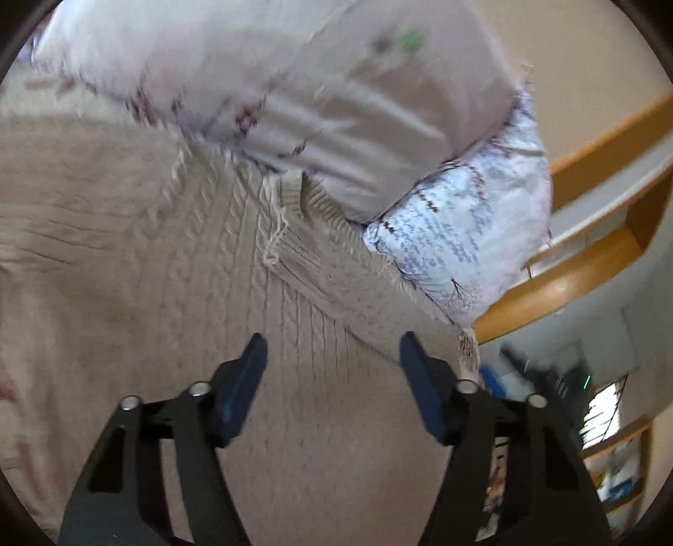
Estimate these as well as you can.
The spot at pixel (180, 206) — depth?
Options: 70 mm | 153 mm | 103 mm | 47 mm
153 mm
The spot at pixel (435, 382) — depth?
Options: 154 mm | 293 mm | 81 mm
81 mm
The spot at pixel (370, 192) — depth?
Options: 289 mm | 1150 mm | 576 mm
289 mm
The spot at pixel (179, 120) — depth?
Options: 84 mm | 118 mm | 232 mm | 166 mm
166 mm
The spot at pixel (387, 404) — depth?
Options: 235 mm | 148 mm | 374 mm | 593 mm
235 mm
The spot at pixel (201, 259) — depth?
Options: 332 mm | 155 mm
155 mm
